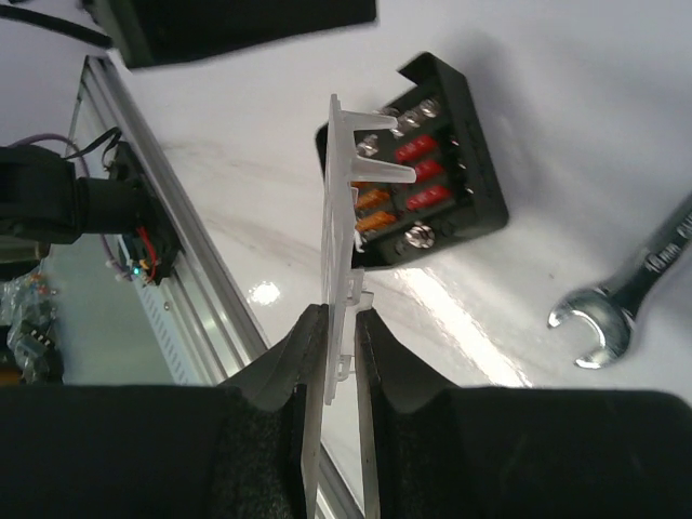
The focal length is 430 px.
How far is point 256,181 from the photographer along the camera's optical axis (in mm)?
348

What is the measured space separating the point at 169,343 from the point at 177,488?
19.07 inches

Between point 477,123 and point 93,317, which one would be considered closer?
point 477,123

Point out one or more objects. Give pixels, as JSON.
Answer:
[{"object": "clear cover", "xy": [343, 216]}]

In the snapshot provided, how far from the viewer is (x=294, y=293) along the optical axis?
31.9 cm

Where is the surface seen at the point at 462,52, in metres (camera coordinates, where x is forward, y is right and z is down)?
(0.220, 0.059, -0.110)

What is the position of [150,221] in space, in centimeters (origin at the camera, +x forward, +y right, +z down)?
(47.3, -22.2, -4.6)

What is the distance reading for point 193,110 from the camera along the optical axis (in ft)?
1.38

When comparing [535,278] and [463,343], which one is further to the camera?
[463,343]

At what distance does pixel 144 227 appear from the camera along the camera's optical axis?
0.48 m

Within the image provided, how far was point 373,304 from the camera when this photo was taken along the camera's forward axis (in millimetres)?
267

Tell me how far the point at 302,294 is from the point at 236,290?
0.09 metres

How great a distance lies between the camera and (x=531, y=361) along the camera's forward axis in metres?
0.20

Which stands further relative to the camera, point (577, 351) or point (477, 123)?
point (477, 123)

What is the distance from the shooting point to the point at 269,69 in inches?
13.09

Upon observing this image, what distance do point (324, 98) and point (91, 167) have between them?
1.575ft

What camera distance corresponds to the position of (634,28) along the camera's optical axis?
16.9cm

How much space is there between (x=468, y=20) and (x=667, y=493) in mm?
239
